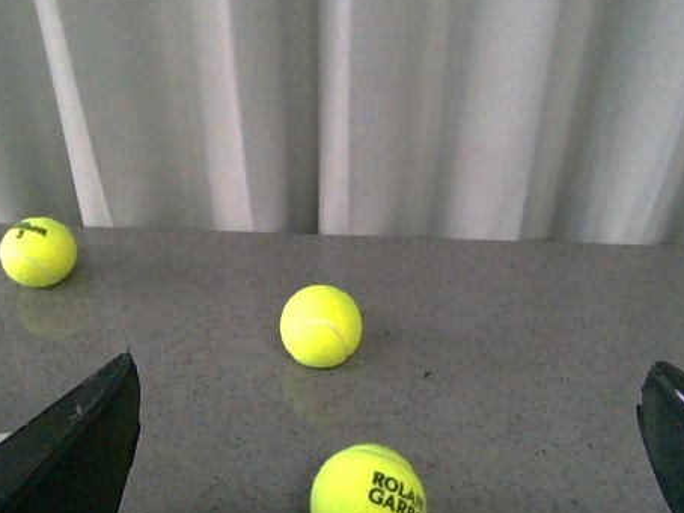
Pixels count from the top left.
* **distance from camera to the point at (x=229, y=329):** 550 mm
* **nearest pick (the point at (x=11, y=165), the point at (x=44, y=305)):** the point at (x=44, y=305)
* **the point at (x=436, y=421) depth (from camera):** 462 mm
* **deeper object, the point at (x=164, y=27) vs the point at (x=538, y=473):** the point at (x=164, y=27)
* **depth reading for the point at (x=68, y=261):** 591 mm
